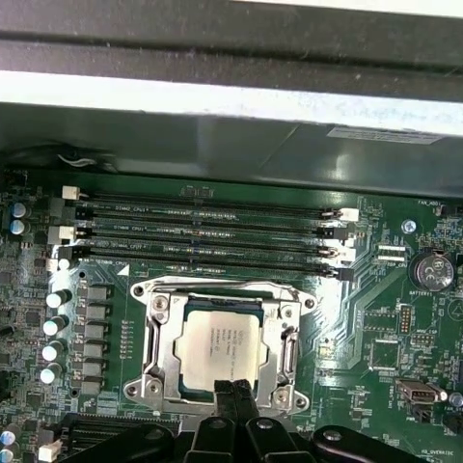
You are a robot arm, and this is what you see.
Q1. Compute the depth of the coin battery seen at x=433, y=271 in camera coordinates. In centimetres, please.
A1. 20.6 centimetres

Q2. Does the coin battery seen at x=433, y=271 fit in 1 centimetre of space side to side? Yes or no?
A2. No

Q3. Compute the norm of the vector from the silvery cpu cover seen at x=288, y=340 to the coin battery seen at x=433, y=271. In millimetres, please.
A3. 87 millimetres

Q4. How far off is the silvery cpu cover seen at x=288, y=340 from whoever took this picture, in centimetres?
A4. 20.6 centimetres

